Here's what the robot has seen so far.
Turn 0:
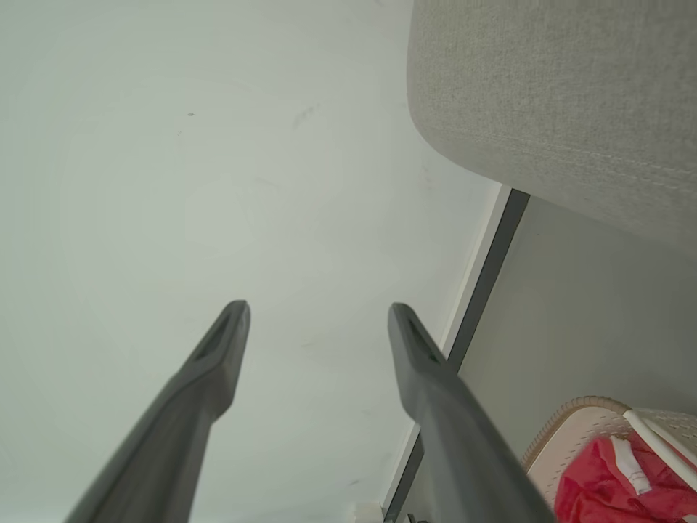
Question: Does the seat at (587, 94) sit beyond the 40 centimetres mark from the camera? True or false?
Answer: False.

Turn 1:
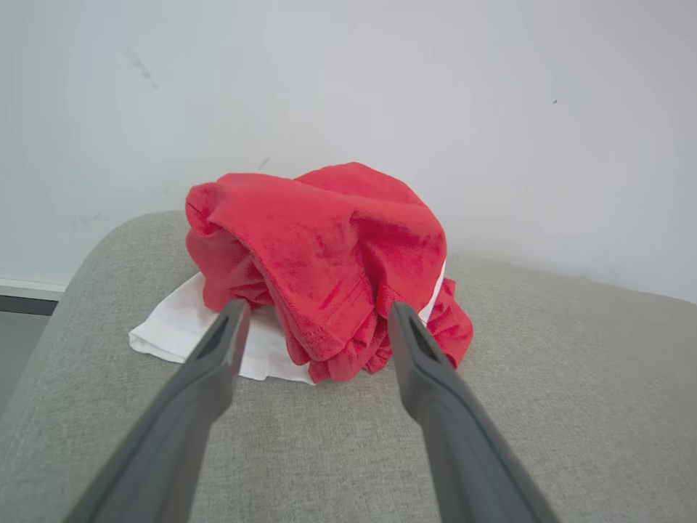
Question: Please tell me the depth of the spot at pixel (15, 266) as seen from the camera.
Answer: Around 49.0 centimetres.

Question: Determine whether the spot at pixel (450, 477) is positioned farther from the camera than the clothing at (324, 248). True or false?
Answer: False.

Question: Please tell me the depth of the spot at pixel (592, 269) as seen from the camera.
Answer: Around 75.3 centimetres.

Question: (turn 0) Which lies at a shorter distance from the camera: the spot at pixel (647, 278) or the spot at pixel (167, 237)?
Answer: The spot at pixel (647, 278).

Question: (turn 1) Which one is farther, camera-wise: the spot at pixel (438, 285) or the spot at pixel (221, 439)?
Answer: The spot at pixel (438, 285).

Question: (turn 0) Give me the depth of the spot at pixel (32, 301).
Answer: Around 56.5 centimetres.

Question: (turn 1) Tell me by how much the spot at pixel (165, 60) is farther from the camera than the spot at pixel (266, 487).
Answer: Around 23.0 centimetres.

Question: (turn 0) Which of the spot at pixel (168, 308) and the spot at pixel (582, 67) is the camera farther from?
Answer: The spot at pixel (168, 308).

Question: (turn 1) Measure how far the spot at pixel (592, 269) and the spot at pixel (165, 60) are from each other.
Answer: Around 83.2 centimetres.

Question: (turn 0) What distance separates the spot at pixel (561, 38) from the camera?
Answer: Around 19.1 centimetres.

